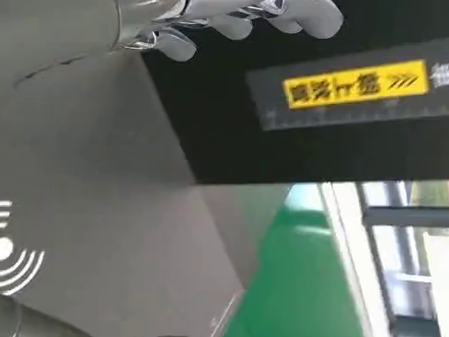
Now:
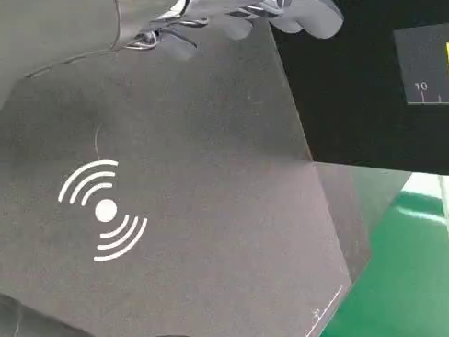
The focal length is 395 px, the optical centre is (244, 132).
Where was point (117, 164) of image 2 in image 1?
[10, 204]
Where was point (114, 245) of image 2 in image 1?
[12, 280]
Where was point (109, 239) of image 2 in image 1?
[8, 276]
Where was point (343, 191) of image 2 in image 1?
[228, 210]
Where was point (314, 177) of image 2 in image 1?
[199, 199]
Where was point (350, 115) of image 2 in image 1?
[221, 142]
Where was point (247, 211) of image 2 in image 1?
[139, 235]
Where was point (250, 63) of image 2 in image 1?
[132, 104]
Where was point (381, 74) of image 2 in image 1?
[240, 107]
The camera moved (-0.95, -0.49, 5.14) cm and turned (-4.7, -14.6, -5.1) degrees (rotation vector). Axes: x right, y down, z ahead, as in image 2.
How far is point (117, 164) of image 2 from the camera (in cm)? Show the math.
In image 1: (10, 204)
Lens distortion: small
Without the rotation = (10, 204) rotated by (4.7, 14.6, 5.1) degrees = (128, 151)
Shift in y = 151 - 164 = -13 px
Pixels from centre = 151 - 132 = 19 px
Depth = (focal length * move down - pixels from centre * move ahead) / shift = (395 * (-0.49) - 19 * 5.14) / (-13) = (-193.55 - 97.66) / (-13) = -291.21 / (-13) = 22.4 cm
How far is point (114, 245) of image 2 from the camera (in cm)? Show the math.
In image 1: (12, 280)
Lens distortion: small
Without the rotation = (12, 280) rotated by (4.7, 14.6, 5.1) degrees = (127, 216)
Shift in y = 216 - 245 = -29 px
Pixels from centre = 216 - 132 = 84 px
Depth = (focal length * move down - pixels from centre * move ahead) / shift = (395 * (-0.49) - 84 * 5.14) / (-29) = (-193.55 - 431.76) / (-29) = -625.31 / (-29) = 21.6 cm
